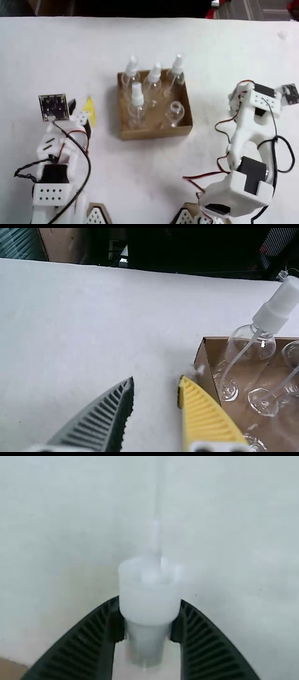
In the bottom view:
Along the camera's viewing axis, the spot at pixel (49, 582) is 19.1 centimeters out.
The spot at pixel (205, 639) has a depth from the camera of 10.5 centimeters.
Relative to the camera, the spot at pixel (150, 492) sits at a depth of 15.9 centimeters.
The vector from the spot at pixel (150, 492) to the spot at pixel (205, 639) has a length of 8.8 centimeters.
Along the camera's viewing axis, the spot at pixel (209, 555) is 16.1 centimeters out.
The z-distance from the camera to the spot at pixel (51, 625) is 19.9 centimeters.
